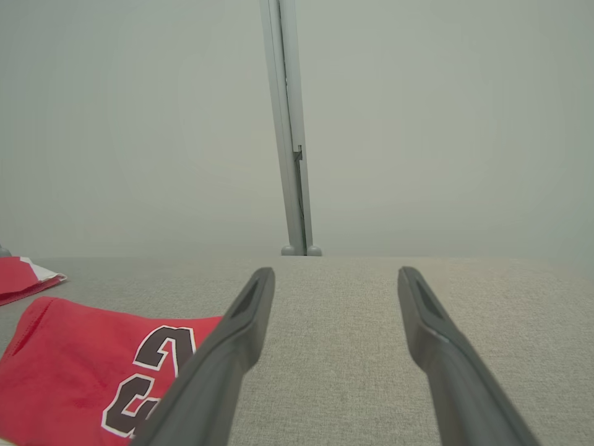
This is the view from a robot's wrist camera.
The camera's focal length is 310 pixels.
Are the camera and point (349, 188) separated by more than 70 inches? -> nope
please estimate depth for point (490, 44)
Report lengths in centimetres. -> 59.3
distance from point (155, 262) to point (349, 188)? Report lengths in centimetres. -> 45.9
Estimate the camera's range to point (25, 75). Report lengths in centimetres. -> 83.7
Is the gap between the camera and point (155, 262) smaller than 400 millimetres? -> nope
